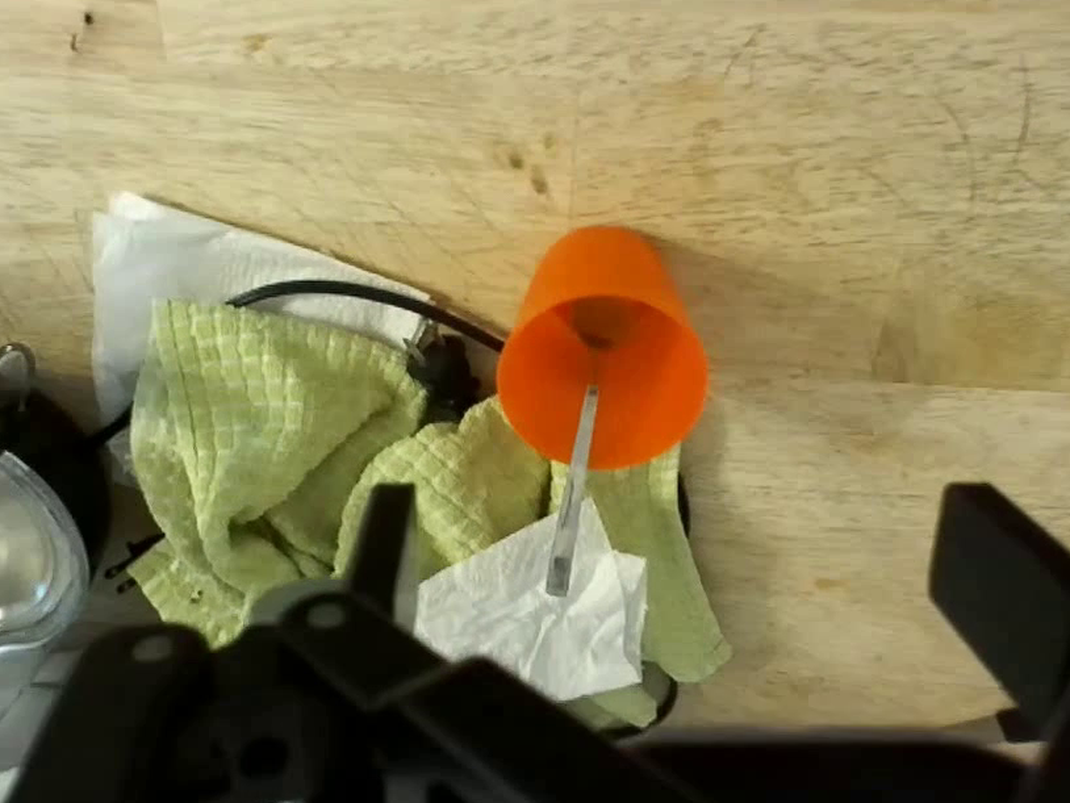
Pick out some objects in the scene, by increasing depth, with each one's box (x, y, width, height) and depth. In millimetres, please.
- orange plastic cup: [497, 226, 210, 243], 365 mm
- white paper napkin: [92, 192, 338, 227], 397 mm
- green cloth: [130, 302, 600, 423], 398 mm
- white paper napkin: [415, 499, 232, 201], 408 mm

